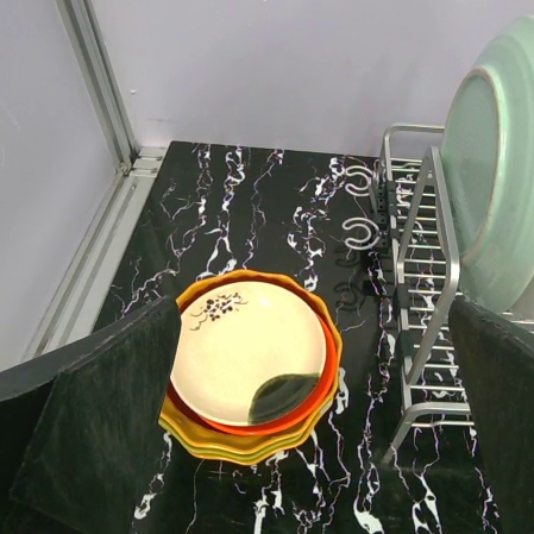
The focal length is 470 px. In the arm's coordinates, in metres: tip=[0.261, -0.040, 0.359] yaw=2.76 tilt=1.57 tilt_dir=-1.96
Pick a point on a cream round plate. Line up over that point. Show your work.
Cream round plate: pixel (249, 360)
Where the gripper would land: (298, 527)
Offset right in the picture ~ -0.054 m
Offset up in the picture ~ 0.132 m
Picture right, in the arm's axes = (cos(yaw), sin(yaw)) = (cos(2.76), sin(2.76)) = (-0.928, 0.372)
Picture up, in the arm's axes = (-sin(yaw), cos(yaw)) = (-0.372, -0.928)
Move = offset right * picture right + offset up * picture up = -0.054 * (-0.928, 0.372) + 0.132 * (-0.372, -0.928) = (0.001, -0.143) m
New position = tip + move = (0.261, -0.040) + (0.001, -0.143) = (0.262, -0.183) m
Length of the move = sqrt(0.001**2 + (-0.143)**2) = 0.143 m
Lined up before moving (within 0.02 m)? 0.143 >= 0.02, so no
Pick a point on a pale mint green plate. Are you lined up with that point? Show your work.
Pale mint green plate: pixel (506, 144)
Where the gripper would land: (298, 527)
Offset right in the picture ~ 0.103 m
Offset up in the picture ~ 0.127 m
Picture right, in the arm's axes = (cos(yaw), sin(yaw)) = (cos(2.76), sin(2.76)) = (-0.928, 0.372)
Picture up, in the arm's axes = (-sin(yaw), cos(yaw)) = (-0.372, -0.928)
Move = offset right * picture right + offset up * picture up = 0.103 * (-0.928, 0.372) + 0.127 * (-0.372, -0.928) = (-0.143, -0.080) m
New position = tip + move = (0.261, -0.040) + (-0.143, -0.080) = (0.118, -0.120) m
Length of the move = sqrt((-0.143)**2 + (-0.080)**2) = 0.164 m
Lined up (within 0.02 m)? 0.164 >= 0.02, so no
